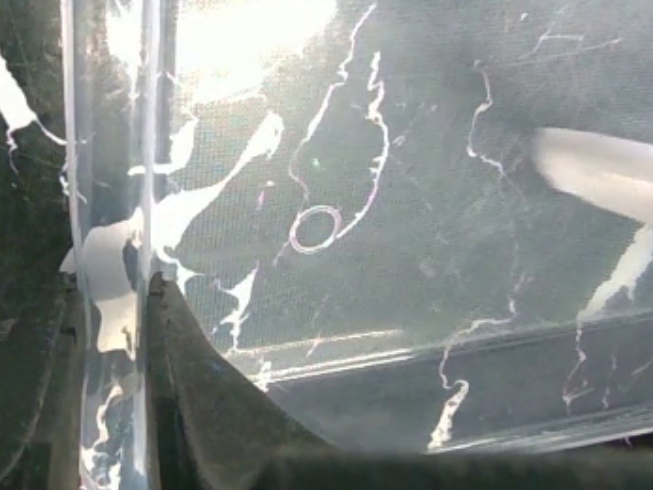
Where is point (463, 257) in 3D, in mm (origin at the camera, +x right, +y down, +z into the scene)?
(28, 2, 188)

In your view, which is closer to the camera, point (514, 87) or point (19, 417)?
point (19, 417)

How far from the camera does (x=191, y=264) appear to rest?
15.4 centimetres

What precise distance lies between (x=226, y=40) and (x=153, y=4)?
0.048 feet

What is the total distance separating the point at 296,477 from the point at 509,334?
18.3cm

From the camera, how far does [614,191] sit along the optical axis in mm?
193

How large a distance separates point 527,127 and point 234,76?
2.62 inches

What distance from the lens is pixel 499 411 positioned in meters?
0.229

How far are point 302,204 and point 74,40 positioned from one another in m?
0.057

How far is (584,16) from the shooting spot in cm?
16.4

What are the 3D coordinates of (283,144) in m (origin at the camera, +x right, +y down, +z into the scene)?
(-0.008, -0.018, 0.148)

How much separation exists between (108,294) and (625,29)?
11.1cm

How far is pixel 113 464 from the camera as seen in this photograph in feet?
0.575

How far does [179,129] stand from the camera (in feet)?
0.447

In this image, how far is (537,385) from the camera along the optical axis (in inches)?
9.03

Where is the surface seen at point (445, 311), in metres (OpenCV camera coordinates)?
(0.025, 0.015, 0.196)

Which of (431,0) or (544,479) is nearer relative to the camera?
(544,479)

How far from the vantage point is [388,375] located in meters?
0.201

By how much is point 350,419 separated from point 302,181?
0.072 m

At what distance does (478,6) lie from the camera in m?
0.151

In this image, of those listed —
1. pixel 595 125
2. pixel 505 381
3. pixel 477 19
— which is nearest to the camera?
pixel 477 19

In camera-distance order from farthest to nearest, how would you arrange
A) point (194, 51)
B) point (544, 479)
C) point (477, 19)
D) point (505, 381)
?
point (505, 381)
point (477, 19)
point (194, 51)
point (544, 479)

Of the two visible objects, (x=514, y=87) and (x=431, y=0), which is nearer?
(x=431, y=0)
